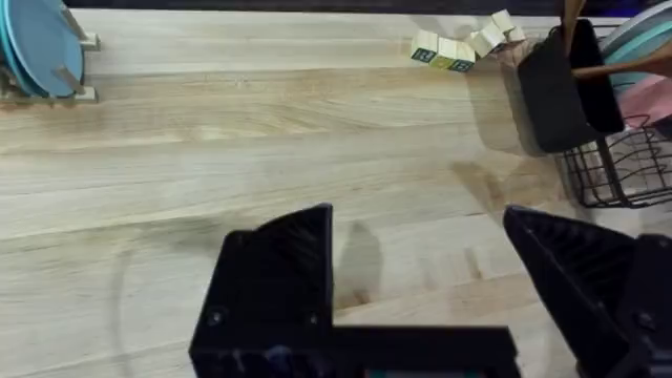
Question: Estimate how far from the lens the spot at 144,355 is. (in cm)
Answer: 40.9 cm

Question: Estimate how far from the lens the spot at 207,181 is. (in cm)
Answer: 46.6 cm

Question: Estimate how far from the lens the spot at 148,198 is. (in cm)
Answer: 44.5 cm

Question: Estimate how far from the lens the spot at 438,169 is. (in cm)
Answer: 54.7 cm

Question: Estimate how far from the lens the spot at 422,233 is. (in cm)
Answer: 51.8 cm

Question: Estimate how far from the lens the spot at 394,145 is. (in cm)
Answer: 53.8 cm

